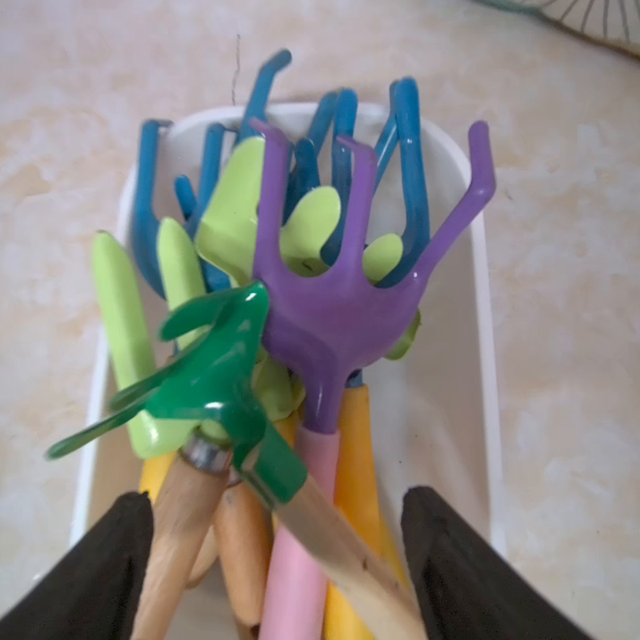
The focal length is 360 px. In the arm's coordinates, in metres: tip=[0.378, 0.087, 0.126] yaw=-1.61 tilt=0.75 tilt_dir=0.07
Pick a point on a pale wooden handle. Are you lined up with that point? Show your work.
Pale wooden handle: pixel (378, 596)
Spot straight below the gripper: (280, 503)
Error right in the image ≈ 0.031 m
Error up in the image ≈ -0.027 m
Image right, in the arm's axes = (cos(yaw), sin(yaw)) = (cos(-1.61), sin(-1.61)) = (-0.039, -0.999)
Image up, in the arm's axes = (-sin(yaw), cos(yaw)) = (0.999, -0.039)
Move = error right × image right + error up × image up = 0.031 × (-0.039, -0.999) + (-0.027) × (0.999, -0.039) = (-0.028, -0.030) m
New position = tip + move = (0.378, 0.087) + (-0.028, -0.030) = (0.350, 0.057) m
Length of the move = √((-0.028)² + (-0.030)²) = 0.041 m
Lined up (within 0.02 m)? 0.041 ≥ 0.02, so no
